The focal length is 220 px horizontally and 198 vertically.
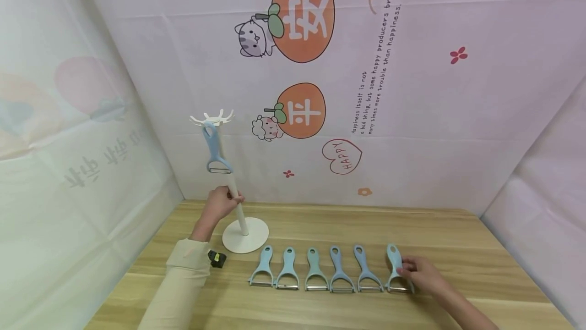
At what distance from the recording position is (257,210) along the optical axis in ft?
2.475

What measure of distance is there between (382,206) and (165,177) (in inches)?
29.01

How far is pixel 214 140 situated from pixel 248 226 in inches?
14.90

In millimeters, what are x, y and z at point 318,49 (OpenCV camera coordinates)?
(64, -266, 455)

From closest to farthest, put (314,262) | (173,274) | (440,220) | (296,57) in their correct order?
(173,274), (296,57), (314,262), (440,220)

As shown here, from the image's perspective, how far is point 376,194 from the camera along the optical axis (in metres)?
0.719

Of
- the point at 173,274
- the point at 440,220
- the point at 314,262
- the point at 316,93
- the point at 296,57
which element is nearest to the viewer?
the point at 173,274

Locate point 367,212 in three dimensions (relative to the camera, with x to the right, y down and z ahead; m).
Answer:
(0.268, 0.180, 0.730)

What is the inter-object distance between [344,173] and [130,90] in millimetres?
620

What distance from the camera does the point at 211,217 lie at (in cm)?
45.3

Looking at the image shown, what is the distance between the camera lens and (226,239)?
650 millimetres

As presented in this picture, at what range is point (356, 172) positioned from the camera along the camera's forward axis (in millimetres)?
666

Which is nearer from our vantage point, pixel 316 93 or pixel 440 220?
pixel 316 93

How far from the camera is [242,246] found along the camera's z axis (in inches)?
24.74

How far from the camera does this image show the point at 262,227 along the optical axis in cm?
68.2

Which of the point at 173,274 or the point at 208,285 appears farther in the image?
the point at 208,285

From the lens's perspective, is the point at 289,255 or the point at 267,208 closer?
the point at 289,255

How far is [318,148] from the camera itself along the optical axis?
0.614 m

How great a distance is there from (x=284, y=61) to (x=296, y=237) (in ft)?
1.697

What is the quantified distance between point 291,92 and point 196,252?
42.8cm

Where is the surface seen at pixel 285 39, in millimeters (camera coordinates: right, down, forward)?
(-4, -283, 444)

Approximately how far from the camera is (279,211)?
745mm

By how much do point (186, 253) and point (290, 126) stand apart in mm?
393
